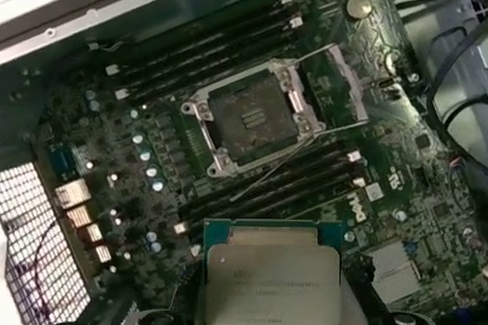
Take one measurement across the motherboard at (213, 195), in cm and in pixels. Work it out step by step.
Real size: about 29.6 cm
Endpoints: (74, 240), (426, 127)
Apparent size = sqrt((426 - 74)^2 + (240 - 127)^2) = 370 px
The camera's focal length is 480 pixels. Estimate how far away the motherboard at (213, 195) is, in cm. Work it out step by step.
Depth = focal length * real size / apparent size = 480 * 29.6 / 370 = 38.4 cm
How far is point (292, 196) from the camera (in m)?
0.39
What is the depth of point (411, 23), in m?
0.41
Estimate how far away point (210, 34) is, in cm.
38.9
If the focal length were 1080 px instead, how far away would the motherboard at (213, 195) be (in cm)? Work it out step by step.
Depth = focal length * real size / apparent size = 1080 * 29.6 / 370 = 86.4 cm
